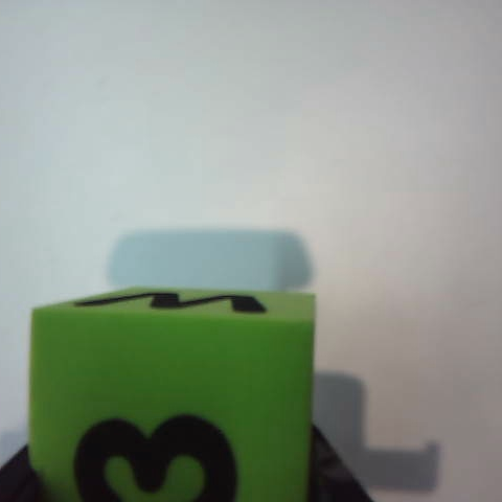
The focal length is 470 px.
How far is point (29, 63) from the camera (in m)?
0.21
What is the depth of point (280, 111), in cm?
19.6
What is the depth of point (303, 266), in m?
0.20
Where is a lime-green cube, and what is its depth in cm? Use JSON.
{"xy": [170, 394], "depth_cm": 7.9}
